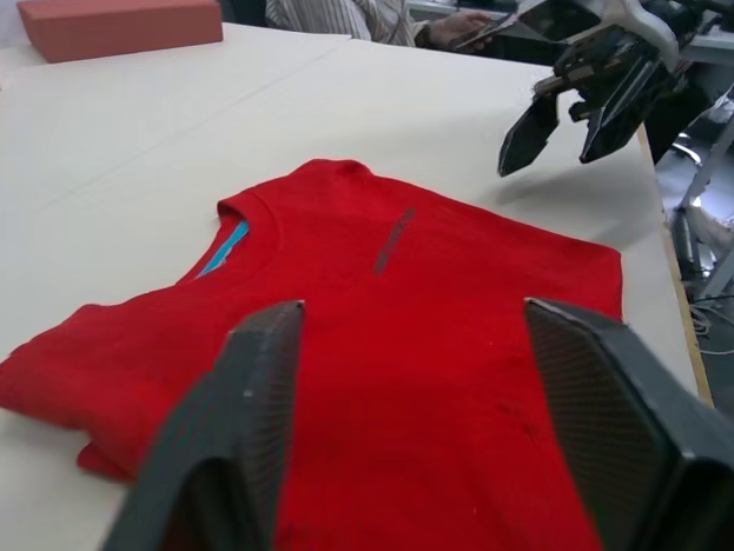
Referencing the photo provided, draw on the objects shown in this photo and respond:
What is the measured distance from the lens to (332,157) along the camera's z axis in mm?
388

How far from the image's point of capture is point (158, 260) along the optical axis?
0.880ft

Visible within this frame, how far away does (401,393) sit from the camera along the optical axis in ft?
0.621

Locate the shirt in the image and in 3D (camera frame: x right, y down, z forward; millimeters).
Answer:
(376, 336), at (4, 28, 215)

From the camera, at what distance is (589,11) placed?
286 mm

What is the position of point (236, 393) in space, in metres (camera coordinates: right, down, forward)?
(-0.017, 0.016, 0.062)

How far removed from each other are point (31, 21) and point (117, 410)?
0.593 meters

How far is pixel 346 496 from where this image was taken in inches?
6.12

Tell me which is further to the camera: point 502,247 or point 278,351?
point 502,247

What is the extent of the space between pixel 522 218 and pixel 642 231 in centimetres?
8.1

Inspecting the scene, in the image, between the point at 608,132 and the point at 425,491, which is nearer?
the point at 425,491

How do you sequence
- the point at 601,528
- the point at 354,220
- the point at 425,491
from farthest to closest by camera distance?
the point at 354,220 > the point at 425,491 > the point at 601,528

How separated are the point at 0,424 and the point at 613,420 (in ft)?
0.702

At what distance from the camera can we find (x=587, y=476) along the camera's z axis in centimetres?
7.3

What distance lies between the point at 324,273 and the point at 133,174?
200 millimetres

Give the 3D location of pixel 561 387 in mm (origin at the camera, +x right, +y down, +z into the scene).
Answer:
(35, 20, 83)

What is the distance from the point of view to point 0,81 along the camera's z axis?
51.3 cm

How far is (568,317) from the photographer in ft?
0.266
